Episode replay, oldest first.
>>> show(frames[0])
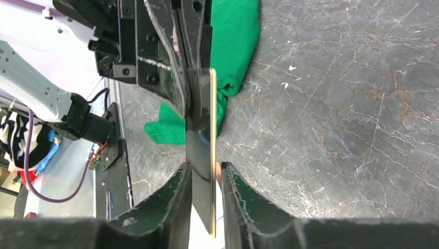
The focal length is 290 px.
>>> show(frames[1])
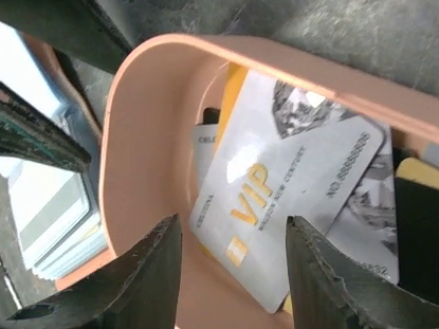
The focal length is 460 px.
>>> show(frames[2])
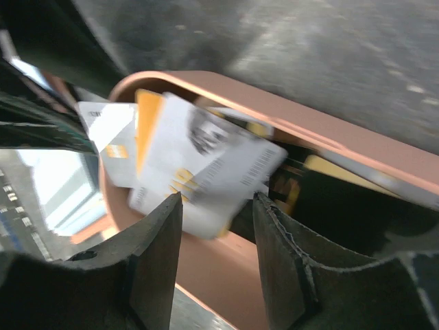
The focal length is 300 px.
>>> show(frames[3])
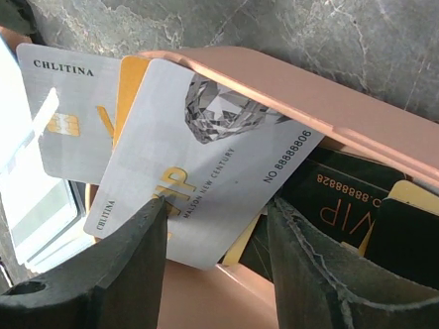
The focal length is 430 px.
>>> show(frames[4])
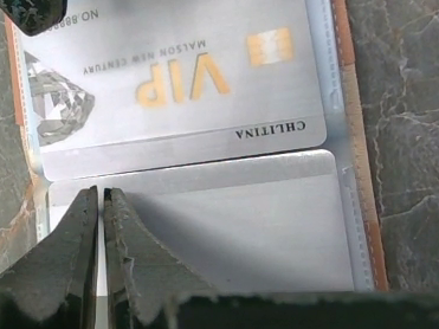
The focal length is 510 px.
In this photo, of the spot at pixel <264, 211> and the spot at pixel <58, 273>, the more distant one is the spot at pixel <264, 211>.
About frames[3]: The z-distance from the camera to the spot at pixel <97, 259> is 4 in.
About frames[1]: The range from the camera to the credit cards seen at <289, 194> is 6 in.
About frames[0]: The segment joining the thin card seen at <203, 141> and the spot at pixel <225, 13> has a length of 16 in.
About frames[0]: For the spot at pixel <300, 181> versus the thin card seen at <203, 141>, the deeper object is the spot at pixel <300, 181>.
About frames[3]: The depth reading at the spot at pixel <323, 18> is 5 in.
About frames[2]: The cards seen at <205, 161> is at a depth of 5 in.
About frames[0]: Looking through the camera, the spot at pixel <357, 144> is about 11 in away.
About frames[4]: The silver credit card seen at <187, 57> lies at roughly 6 in from the camera.
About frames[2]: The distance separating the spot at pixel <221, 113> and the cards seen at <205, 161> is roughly 1 in.
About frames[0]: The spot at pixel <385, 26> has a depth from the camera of 12 in.
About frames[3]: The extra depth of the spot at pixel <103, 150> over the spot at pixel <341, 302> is 3 in.
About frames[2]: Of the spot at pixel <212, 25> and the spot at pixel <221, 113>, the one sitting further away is the spot at pixel <212, 25>.
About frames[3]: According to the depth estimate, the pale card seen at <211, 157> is 5 in from the camera.
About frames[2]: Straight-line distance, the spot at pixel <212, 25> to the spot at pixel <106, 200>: 4 in.
